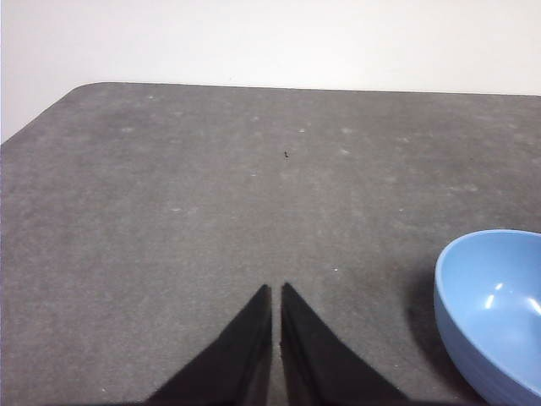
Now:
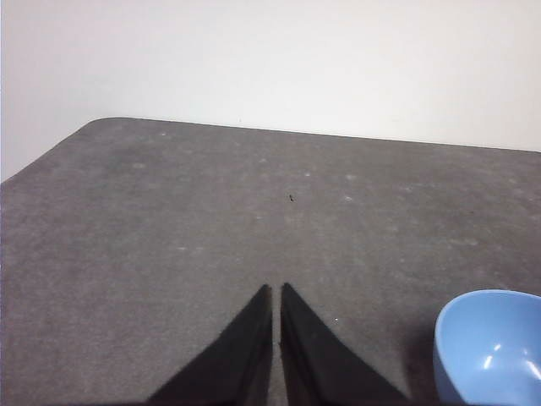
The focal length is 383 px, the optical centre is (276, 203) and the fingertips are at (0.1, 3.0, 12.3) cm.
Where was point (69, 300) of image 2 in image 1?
[64, 265]
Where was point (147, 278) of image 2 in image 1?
[142, 240]
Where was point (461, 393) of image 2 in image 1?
[463, 330]
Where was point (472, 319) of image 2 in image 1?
[472, 260]
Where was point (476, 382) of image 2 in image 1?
[478, 322]
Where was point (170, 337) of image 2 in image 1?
[169, 295]
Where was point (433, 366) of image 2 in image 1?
[434, 310]
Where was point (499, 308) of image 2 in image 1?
[497, 247]
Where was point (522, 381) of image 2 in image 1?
[524, 318]
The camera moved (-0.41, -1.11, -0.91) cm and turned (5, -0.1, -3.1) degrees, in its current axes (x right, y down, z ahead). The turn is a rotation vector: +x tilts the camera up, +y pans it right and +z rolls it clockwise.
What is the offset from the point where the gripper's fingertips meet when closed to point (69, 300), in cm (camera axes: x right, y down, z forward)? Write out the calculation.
In image 1: (64, 265)
Lens distortion: small
Without the rotation = (64, 265) rotated by (-5, 0.1, 3.1) degrees = (57, 288)
Shift in x = 57 − 69 = -12 px
Pixels from centre = 57 − 276 = -219 px
Depth = (focal length × move right − pixels from centre × move ahead) ÷ shift = (383 × (-0.41) − (-219) × (-0.91)) ÷ (-12) = (-157.03 − 199.29) ÷ (-12) = -356.32 ÷ (-12) = 29.7 cm
Right of the camera ≈ -15.9 cm
Down from the camera ≈ 7.5 cm
Offset = (right, down, depth) − fingertips = (-15.9, 7.5, 29.7) − (0.1, 3.0, 12.3) = (-16.0, 4.5, 17.4) cm
Between the fingers? no
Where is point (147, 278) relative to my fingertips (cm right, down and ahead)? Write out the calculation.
In image 1: (142, 240)
Lens distortion: small
Without the rotation = (142, 240) rotated by (-5, 0.1, 3.1) degrees = (138, 267)
Shift in y = 267 − 278 = -11 px
Pixels from centre = 267 − 203 = 64 px
Depth = (focal length × move down − pixels from centre × move ahead) ÷ shift = (383 × (-1.11) − 64 × (-0.91)) ÷ (-11) = (-425.13 − (-58.24)) ÷ (-11) = -366.89 ÷ (-11) = 33.4 cm
Right of the camera = (x − centre x) × depth ÷ focal length = (147 − 276) × 33.4 ÷ 383 = -11.2 cm
Down from the camera = (y − centre y) × depth ÷ focal length = (278 − 203) × 33.4 ÷ 383 = 6.5 cm
Offset = (right, down, depth) − fingertips = (-11.2, 6.5, 33.4) − (0.1, 3.0, 12.3) = (-11.3, 3.5, 21.1) cm
Between the fingers? no
